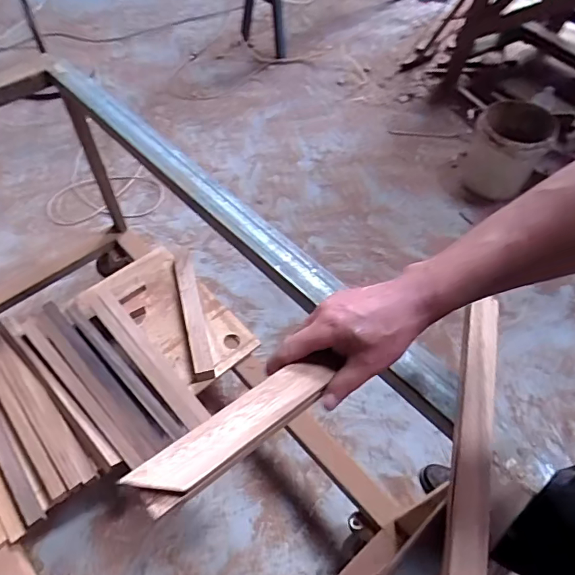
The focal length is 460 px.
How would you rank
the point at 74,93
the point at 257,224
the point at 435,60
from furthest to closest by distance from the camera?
the point at 435,60
the point at 74,93
the point at 257,224

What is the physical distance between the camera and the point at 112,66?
2.21 metres

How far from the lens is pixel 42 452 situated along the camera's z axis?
37.69 inches

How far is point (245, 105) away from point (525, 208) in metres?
1.90

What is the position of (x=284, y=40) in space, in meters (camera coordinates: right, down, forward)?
(-0.024, -1.231, 2.354)

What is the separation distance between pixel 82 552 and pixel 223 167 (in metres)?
1.43

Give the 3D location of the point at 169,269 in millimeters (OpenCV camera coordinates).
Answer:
(-339, -52, 1294)

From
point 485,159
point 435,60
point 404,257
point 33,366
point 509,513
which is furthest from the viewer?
point 435,60

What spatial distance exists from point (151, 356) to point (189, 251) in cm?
56.3

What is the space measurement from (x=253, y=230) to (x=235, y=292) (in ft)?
2.76

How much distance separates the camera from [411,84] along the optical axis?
7.265ft

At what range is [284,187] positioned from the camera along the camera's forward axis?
1860 millimetres

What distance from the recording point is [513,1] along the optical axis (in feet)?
7.04

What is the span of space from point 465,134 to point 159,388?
1.63 meters

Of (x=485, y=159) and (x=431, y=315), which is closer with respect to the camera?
(x=431, y=315)

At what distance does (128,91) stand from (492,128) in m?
1.47

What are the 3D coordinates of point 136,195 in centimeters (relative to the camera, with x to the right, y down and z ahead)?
(-58.4, -35.5, 174.5)

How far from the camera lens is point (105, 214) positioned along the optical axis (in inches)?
64.25

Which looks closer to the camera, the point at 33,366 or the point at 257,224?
the point at 257,224

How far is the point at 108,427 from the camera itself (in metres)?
0.98

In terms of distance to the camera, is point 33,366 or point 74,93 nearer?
point 74,93

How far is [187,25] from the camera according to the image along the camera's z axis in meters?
2.44

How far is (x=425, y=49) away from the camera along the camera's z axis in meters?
2.32
